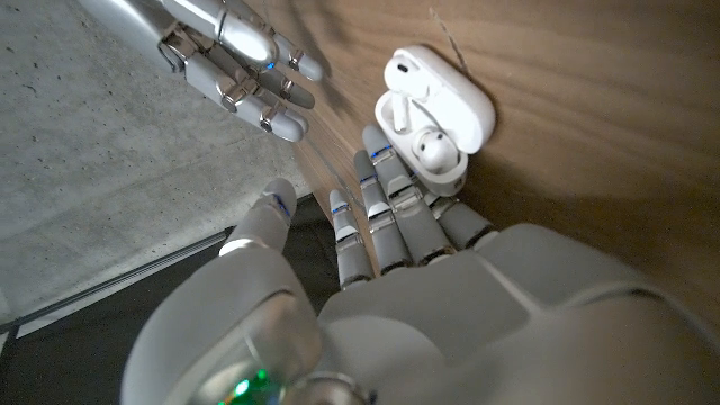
- Depth-wise, the white earbud located at <425, 143> or the spot at <83, 136>: which comes first? Answer in a sentence.
- Depth-wise, of the white earbud located at <425, 143> and the spot at <83, 136>, the nearer is the white earbud located at <425, 143>.
- Depth to the case located at <438, 101>, please. Answer in a sentence.
- The z-distance from the camera to the case located at <438, 101> is 113 millimetres.
- Depth comparison between the spot at <534, 352> and the spot at <151, 134>: which is farther? Answer in a sentence.
- From the camera's viewpoint, the farther of the spot at <534, 352> and the spot at <151, 134> is the spot at <151, 134>.
- How far does the camera sit from the spot at <397, 131>? Answer in a sentence.
- The distance from the camera to the spot at <397, 131> is 135 millimetres.
- Is the camera closer to the spot at <510, 169> than to the spot at <365, 367>? (Y/N)
- N
